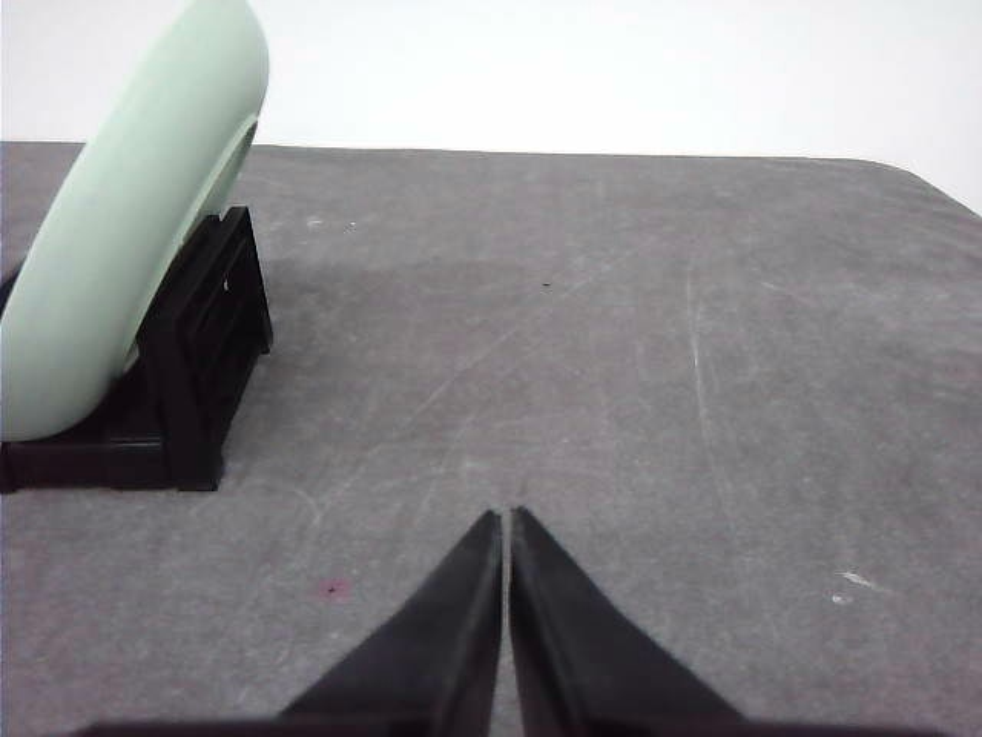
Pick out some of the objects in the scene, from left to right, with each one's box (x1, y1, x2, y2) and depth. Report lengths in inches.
black rack: [0, 207, 272, 493], 10.7 in
light green plate: [0, 0, 269, 441], 8.4 in

